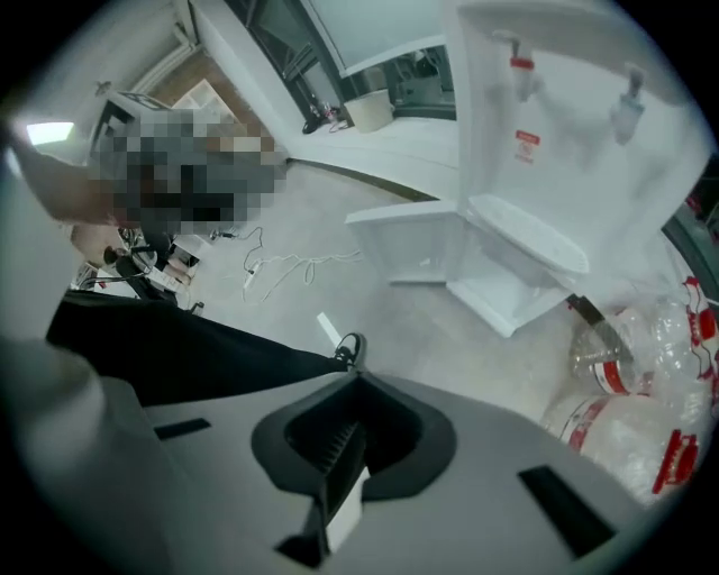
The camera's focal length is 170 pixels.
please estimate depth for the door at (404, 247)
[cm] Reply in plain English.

The range from the camera to the door at (404, 247) is 49.9 cm.

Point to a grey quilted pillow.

I'd need a view that shows the grey quilted pillow, and this one doesn't.

